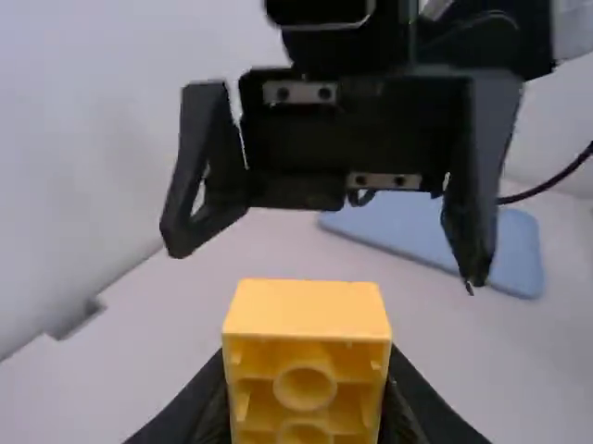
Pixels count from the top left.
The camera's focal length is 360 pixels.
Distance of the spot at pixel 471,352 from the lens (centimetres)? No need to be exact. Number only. 45
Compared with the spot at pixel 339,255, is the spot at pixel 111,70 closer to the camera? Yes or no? yes
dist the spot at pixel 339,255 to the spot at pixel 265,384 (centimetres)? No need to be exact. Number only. 52
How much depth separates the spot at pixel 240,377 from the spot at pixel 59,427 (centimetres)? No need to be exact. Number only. 27
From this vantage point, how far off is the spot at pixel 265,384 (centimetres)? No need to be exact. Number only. 8
